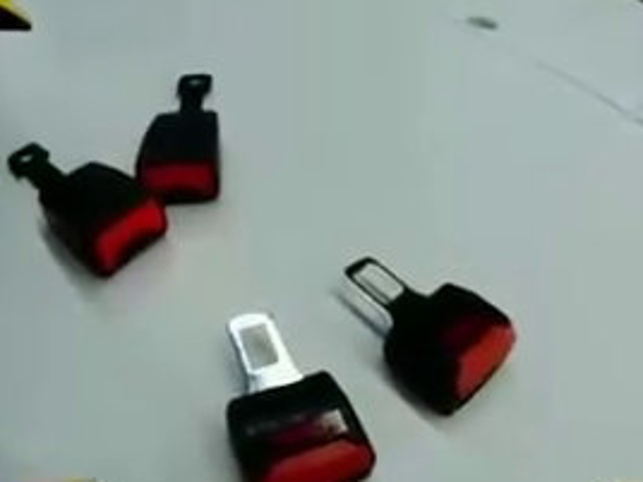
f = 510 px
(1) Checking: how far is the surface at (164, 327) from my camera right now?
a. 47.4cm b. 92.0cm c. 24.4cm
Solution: c. 24.4cm
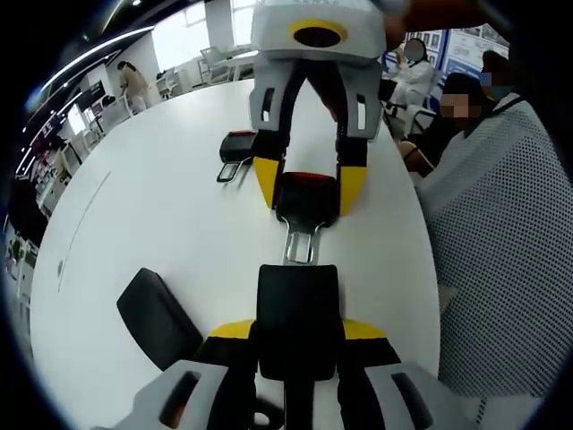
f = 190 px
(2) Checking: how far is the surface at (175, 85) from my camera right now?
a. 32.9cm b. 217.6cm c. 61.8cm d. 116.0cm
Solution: b. 217.6cm
